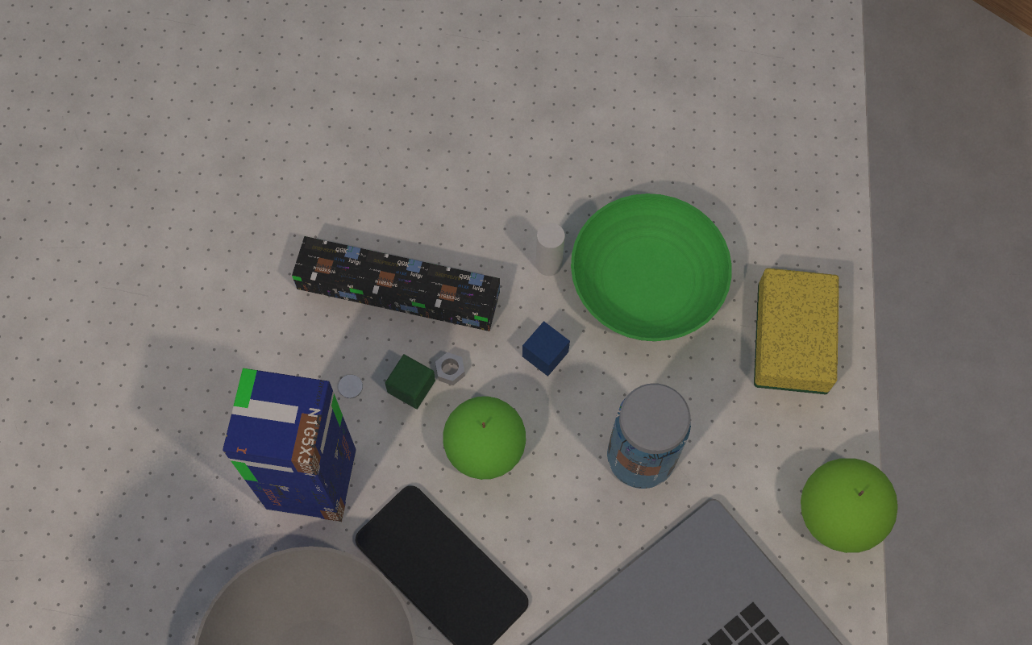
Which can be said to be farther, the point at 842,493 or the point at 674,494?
the point at 674,494

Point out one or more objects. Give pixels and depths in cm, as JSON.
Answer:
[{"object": "box", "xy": [291, 443], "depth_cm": 102.4}, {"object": "block", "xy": [409, 381], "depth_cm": 122.4}]

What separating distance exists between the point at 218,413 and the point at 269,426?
235mm

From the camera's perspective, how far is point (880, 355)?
1968mm

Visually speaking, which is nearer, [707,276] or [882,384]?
[707,276]

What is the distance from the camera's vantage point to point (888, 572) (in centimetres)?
185.0

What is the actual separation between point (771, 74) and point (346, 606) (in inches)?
27.39

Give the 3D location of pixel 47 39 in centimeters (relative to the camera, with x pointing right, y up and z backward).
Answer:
(-49.6, 30.0, -139.5)

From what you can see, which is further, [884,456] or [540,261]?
[884,456]

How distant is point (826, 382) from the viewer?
4.020 ft

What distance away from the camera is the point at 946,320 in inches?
78.30

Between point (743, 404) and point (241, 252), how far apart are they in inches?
20.18

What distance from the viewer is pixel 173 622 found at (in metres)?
1.176

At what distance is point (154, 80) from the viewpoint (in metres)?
1.378

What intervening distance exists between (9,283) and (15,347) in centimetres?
6.8

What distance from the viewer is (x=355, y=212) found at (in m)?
1.324

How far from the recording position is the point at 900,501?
1888mm

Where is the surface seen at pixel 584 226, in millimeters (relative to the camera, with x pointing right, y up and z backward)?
(66, 93, -1279)
